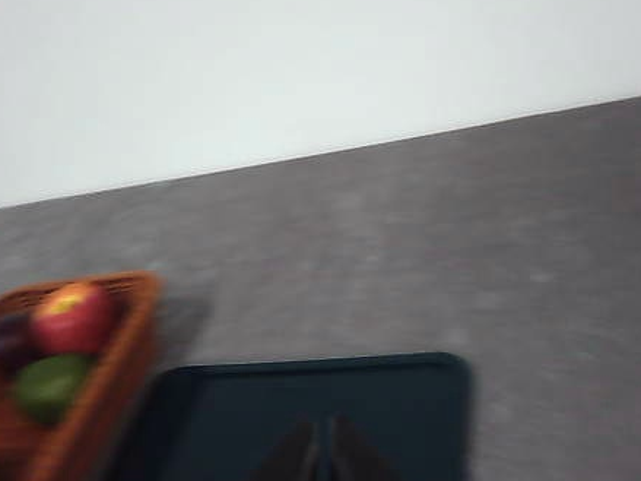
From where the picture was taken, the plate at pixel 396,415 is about 44.7 cm away.
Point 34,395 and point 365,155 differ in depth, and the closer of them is point 34,395.
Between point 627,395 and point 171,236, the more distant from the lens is point 171,236.
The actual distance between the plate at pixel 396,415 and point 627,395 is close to 14.7 cm.
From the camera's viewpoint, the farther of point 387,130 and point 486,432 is point 387,130.
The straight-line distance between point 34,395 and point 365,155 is 44.7 cm.
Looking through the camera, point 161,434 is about 50.4 cm away.
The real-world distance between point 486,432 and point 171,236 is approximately 46.4 cm.
